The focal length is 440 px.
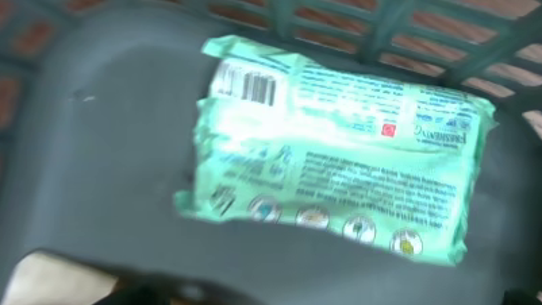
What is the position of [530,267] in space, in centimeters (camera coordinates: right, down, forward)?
(11.1, 5.0, 17.4)

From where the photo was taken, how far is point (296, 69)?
171mm

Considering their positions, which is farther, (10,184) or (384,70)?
(10,184)

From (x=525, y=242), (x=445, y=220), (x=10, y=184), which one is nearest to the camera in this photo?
(x=445, y=220)

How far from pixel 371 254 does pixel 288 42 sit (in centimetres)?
9.9

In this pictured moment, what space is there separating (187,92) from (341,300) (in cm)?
11.4

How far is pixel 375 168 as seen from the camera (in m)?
0.166

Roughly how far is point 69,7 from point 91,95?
36 millimetres

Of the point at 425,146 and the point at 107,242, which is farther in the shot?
the point at 107,242

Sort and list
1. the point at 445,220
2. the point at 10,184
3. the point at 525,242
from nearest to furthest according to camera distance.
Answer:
the point at 445,220, the point at 525,242, the point at 10,184

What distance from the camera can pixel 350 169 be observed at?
16.9 centimetres

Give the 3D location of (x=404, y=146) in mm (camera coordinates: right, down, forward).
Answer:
(51, -2, 163)

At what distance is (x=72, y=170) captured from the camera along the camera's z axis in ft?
0.664

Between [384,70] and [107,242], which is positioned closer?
[384,70]

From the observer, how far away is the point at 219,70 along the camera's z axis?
177 mm

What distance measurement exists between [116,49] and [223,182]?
0.252 ft

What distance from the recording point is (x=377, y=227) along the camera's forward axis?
164 mm

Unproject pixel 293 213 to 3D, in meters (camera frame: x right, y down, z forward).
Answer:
(0.009, 0.024, 0.172)

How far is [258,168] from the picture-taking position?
0.577ft

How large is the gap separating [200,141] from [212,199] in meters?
0.024

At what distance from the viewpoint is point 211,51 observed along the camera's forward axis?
0.614 feet

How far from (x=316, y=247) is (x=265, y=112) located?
6.6 cm

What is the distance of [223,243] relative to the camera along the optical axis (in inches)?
7.79
